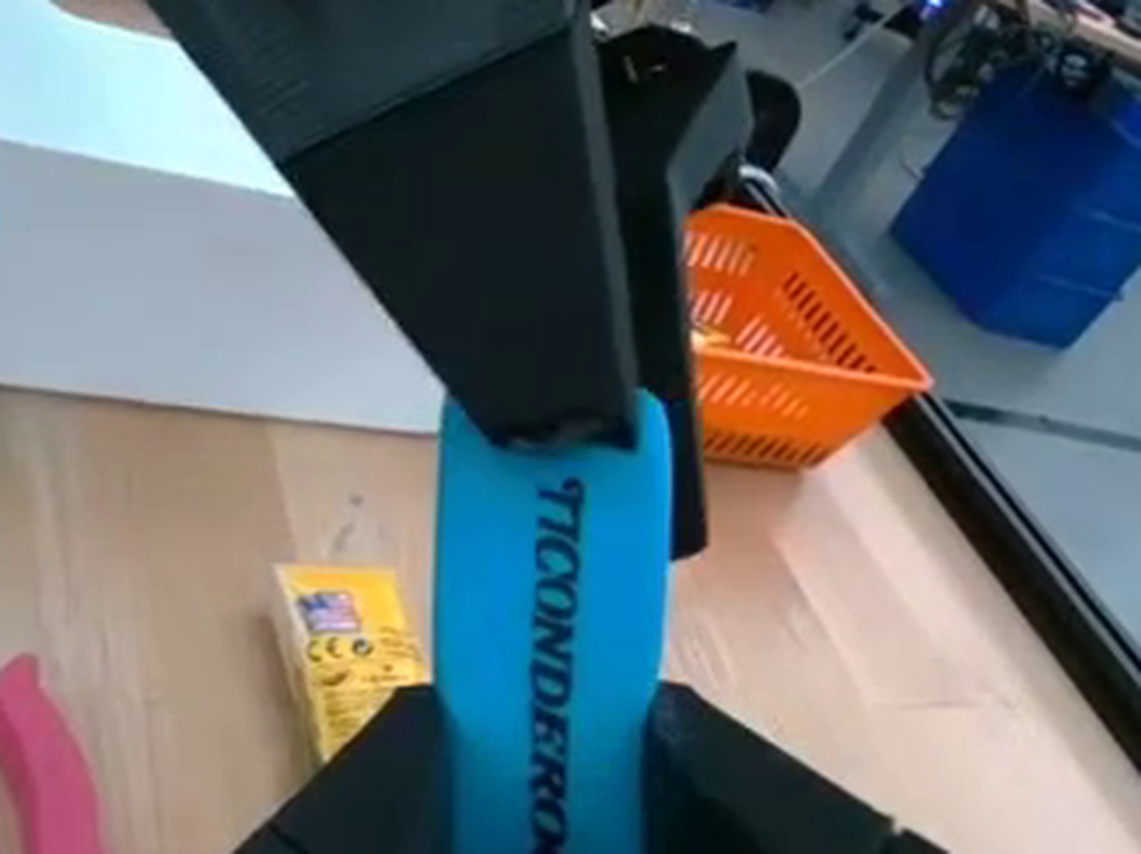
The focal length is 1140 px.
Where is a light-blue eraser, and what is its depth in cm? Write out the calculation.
Location: (551, 659)
Opposite edges: (444, 701), (650, 707)
Span in the image = √((650 − 444)² + (707 − 701)²) = 206 px
Real span ≈ 1.9 cm
Distance = focal length × real span / span in the image = 1140 × 1.9 / 206 = 10.5 cm
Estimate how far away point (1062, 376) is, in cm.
309.2
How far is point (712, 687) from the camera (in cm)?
34.9
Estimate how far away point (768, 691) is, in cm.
35.8
